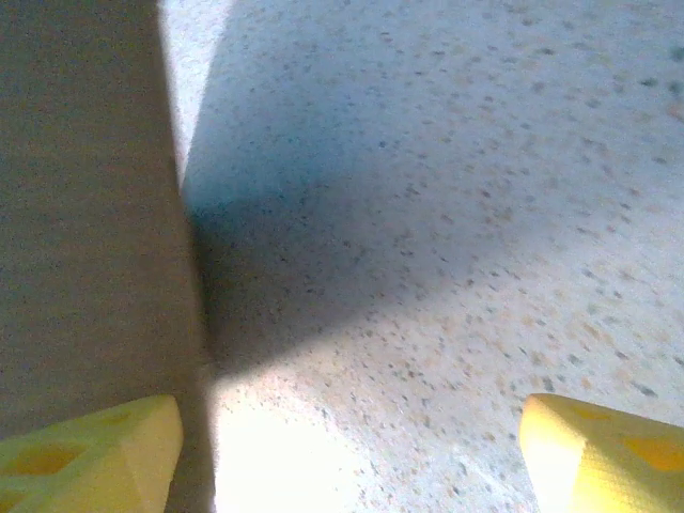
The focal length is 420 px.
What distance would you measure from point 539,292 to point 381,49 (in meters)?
0.131

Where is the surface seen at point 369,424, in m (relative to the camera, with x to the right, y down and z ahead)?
(0.012, 0.080, 0.203)

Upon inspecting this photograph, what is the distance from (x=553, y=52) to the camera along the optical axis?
13.9cm

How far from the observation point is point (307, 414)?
238 mm

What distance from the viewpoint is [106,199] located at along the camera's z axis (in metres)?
0.108

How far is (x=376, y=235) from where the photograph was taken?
198mm

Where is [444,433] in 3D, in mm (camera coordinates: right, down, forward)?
(41, 71, 172)

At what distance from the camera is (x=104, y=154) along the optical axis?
0.109 m

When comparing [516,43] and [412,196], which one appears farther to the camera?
[412,196]

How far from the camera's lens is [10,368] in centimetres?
9.3

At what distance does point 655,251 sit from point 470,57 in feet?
0.316

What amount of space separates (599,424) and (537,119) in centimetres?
10.7

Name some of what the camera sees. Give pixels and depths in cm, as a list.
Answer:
- cardboard wall (86,214): 10.5 cm

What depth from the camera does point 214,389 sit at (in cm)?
32.2

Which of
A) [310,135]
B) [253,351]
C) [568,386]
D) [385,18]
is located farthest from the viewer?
[253,351]

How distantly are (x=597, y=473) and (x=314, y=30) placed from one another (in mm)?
237

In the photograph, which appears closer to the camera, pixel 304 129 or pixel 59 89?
pixel 59 89

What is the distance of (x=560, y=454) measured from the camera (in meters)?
0.077
